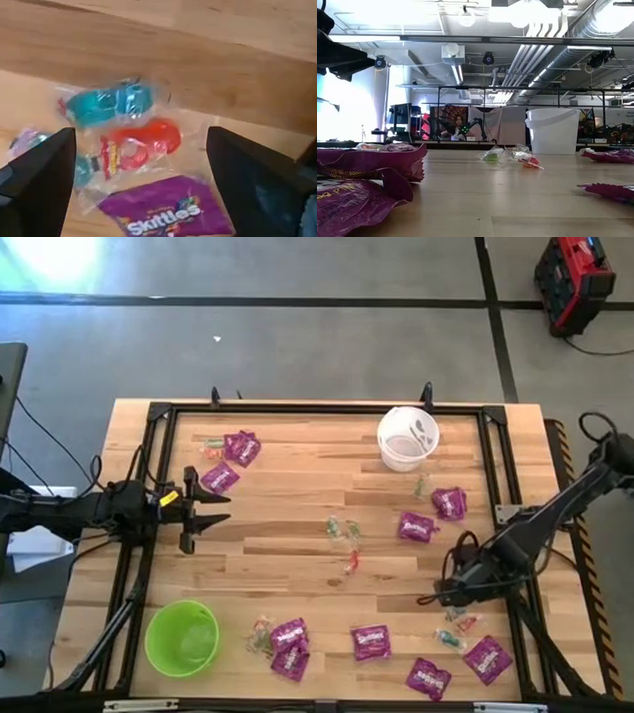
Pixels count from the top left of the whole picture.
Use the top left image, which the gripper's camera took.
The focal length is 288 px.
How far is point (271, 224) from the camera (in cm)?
7.0
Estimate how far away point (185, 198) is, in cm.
19.8
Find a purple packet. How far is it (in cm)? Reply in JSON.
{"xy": [157, 212], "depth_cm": 20.8}
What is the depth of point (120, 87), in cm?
15.0
